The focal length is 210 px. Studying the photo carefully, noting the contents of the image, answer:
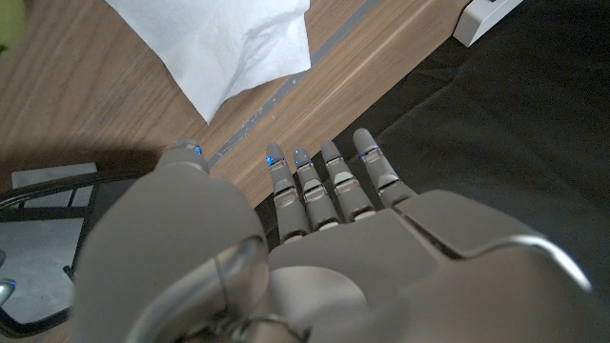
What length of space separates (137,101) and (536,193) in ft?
2.015

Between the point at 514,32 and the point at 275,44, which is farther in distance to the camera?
the point at 514,32

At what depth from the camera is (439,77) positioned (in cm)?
45.6

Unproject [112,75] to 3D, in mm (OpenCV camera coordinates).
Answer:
(-152, -75, 172)

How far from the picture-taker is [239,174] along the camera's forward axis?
401mm

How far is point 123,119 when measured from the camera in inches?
7.99

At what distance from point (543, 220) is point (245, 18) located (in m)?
0.555

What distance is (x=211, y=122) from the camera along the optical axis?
26.6 centimetres

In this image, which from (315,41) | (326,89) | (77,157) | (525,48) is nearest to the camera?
(77,157)

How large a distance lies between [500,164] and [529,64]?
18.1 centimetres

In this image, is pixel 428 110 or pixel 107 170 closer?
pixel 107 170

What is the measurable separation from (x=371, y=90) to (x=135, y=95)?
402 mm

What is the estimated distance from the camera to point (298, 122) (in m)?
0.379

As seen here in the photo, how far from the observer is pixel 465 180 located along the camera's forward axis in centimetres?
42.4

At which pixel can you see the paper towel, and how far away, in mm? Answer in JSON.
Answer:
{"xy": [224, 48], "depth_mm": 200}

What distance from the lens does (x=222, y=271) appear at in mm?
44

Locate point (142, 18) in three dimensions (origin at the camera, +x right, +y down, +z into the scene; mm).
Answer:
(-115, -106, 154)

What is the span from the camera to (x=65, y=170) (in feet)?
0.674

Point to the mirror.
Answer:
(39, 233)
